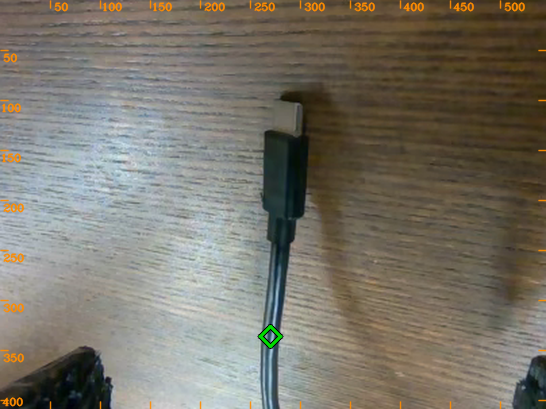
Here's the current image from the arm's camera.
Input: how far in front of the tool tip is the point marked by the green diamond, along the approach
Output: Approx. 1.7 cm.
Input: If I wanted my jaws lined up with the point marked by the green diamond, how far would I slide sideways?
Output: 1.2 cm to the left.
